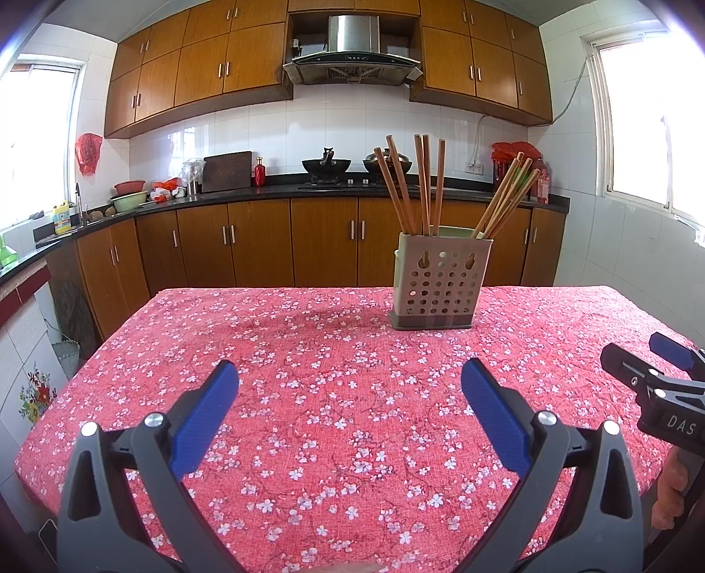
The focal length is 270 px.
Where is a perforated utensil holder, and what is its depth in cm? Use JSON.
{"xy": [436, 291], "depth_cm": 36.8}
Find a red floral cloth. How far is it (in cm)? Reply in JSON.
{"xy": [351, 448], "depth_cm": 20.5}
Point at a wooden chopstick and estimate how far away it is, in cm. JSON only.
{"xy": [383, 169], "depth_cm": 27.3}
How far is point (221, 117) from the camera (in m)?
1.648
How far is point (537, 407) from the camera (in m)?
0.227
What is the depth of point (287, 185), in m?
1.660
